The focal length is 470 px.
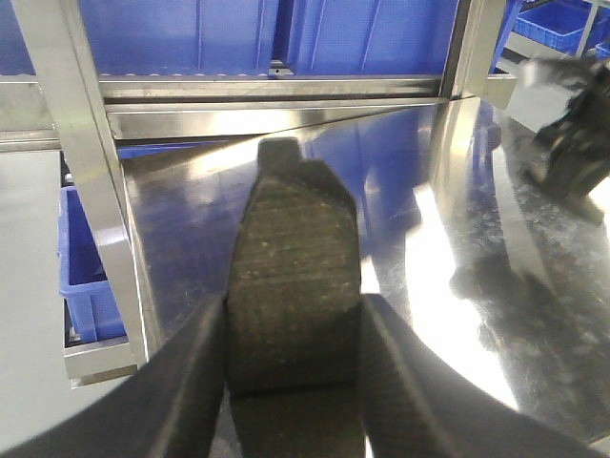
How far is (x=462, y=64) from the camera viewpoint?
30.41 inches

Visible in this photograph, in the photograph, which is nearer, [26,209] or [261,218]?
[261,218]

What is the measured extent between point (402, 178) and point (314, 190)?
0.53m

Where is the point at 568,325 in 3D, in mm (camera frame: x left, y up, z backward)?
(-246, -105, -422)

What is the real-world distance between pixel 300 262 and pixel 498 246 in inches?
17.86

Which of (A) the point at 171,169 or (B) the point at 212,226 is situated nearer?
(B) the point at 212,226

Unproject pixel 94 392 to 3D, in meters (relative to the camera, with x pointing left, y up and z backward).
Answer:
(0.456, -0.424, -1.092)

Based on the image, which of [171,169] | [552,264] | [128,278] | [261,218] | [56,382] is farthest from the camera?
[56,382]

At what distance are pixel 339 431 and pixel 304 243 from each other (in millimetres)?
51

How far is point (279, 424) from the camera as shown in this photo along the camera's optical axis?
120mm

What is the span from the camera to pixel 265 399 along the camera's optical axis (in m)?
0.12

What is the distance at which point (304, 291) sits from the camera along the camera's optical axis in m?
0.11

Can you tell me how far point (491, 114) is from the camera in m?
0.76

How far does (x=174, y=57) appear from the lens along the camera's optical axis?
2.383ft

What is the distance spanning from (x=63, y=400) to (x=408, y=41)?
113.1 centimetres

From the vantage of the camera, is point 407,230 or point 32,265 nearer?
point 407,230

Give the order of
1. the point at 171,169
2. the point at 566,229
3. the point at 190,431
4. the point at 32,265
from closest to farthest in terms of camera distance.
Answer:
the point at 190,431
the point at 566,229
the point at 171,169
the point at 32,265

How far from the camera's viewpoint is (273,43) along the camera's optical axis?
777mm

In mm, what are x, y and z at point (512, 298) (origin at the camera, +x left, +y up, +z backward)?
(-209, -85, -449)

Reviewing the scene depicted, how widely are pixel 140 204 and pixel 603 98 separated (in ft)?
1.65

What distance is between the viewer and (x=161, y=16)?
68.4 centimetres

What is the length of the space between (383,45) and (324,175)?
74.6cm

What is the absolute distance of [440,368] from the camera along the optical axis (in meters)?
0.08
